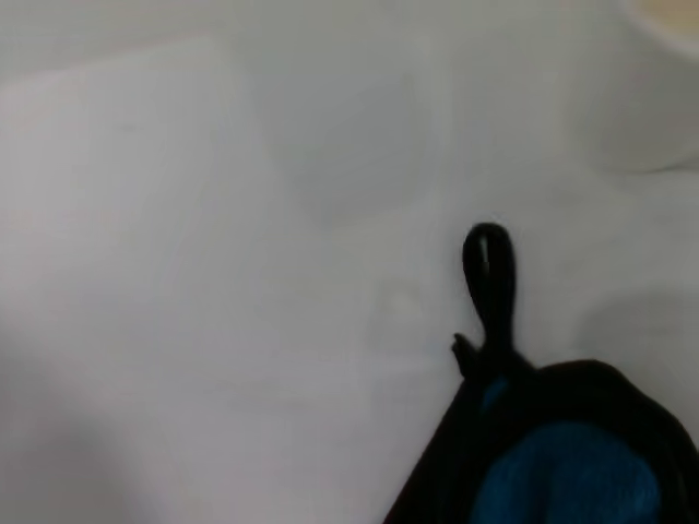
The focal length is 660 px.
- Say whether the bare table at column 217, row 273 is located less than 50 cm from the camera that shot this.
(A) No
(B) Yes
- B
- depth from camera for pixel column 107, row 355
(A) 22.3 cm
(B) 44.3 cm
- A
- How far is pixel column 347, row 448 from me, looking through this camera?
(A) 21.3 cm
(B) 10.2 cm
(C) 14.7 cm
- A
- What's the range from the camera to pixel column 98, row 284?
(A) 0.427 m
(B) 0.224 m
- B
